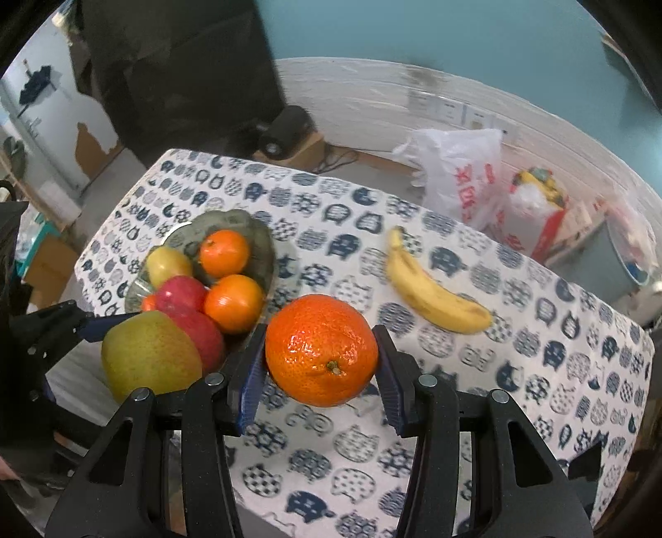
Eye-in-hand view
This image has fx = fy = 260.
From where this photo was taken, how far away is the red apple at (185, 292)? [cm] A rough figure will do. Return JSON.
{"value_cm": 25}
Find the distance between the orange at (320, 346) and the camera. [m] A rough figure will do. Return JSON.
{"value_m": 0.09}
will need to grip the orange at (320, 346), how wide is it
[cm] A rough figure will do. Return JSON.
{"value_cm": 4}
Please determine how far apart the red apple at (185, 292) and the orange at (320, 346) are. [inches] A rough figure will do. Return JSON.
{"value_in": 9}
